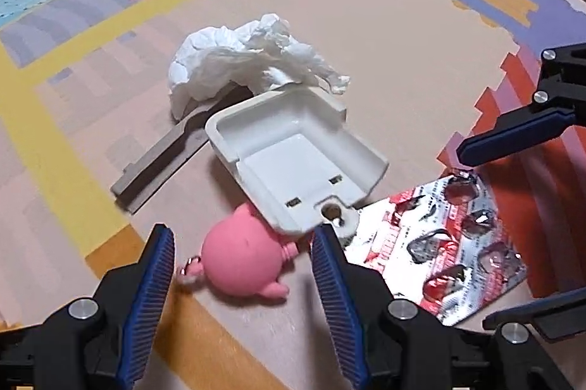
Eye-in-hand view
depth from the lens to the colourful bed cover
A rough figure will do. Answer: I'd estimate 24 centimetres.
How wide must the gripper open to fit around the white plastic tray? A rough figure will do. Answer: roughly 7 centimetres
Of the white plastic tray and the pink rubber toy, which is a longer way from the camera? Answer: The white plastic tray sits farther back.
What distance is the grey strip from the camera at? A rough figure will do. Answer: Maybe 17 centimetres.
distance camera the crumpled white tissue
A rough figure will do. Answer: About 17 centimetres.
